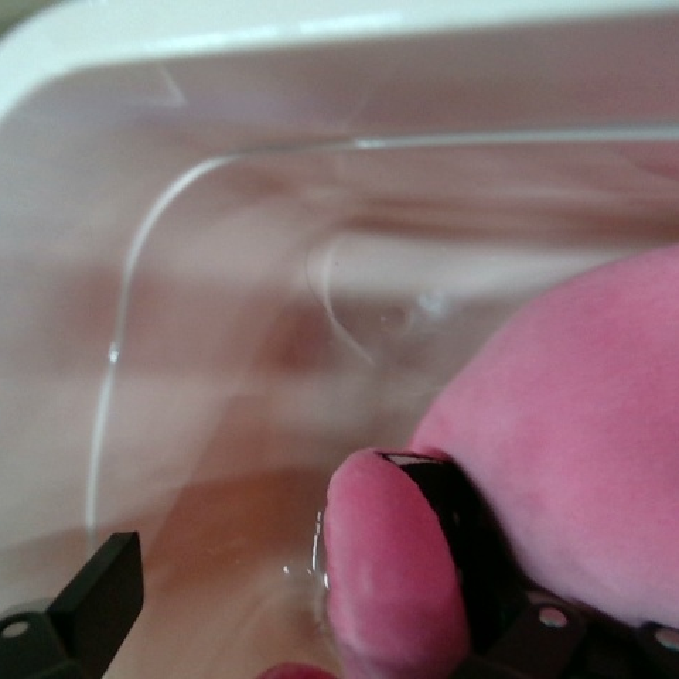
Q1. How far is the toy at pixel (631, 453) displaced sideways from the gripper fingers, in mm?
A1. right: 70 mm

